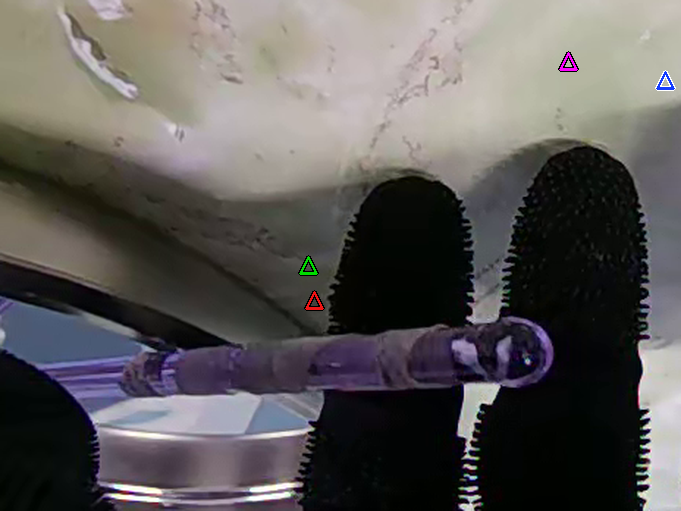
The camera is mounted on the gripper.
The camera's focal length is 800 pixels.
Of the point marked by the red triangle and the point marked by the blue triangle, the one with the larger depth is the point marked by the red triangle.
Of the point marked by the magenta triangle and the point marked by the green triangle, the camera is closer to the point marked by the magenta triangle.
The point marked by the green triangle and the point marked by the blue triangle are 2.6in apart.
